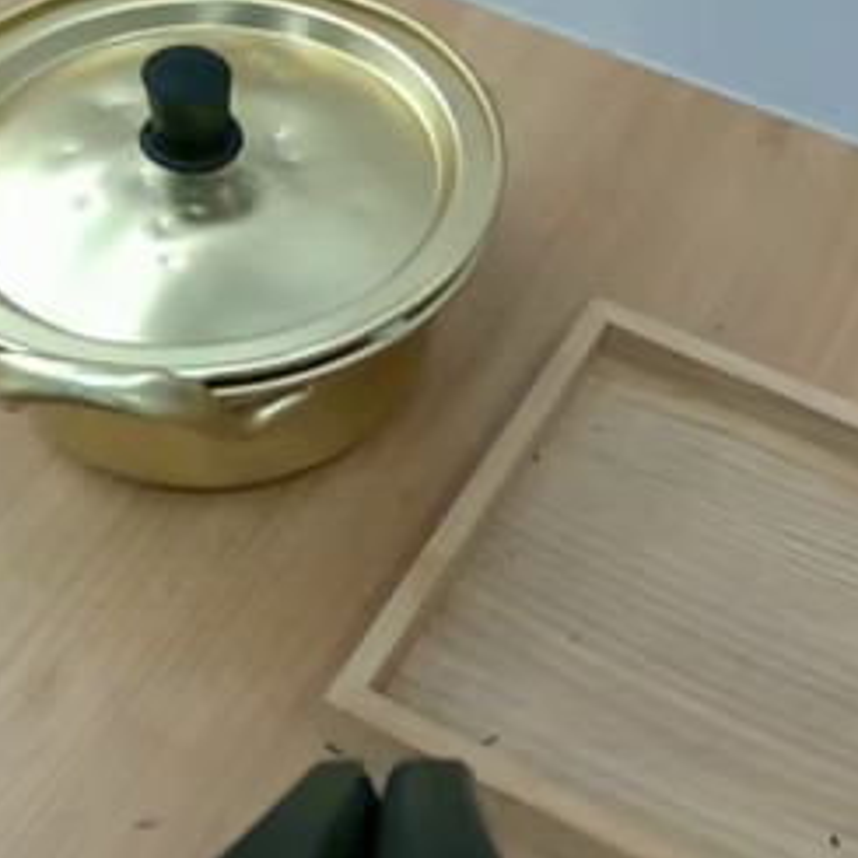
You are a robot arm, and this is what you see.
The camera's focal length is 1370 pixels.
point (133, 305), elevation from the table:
7.2 centimetres
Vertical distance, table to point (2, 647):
0.0 centimetres
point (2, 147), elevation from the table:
7.0 centimetres
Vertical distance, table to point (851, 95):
1.8 centimetres
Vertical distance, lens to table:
33.2 centimetres
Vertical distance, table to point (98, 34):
6.9 centimetres
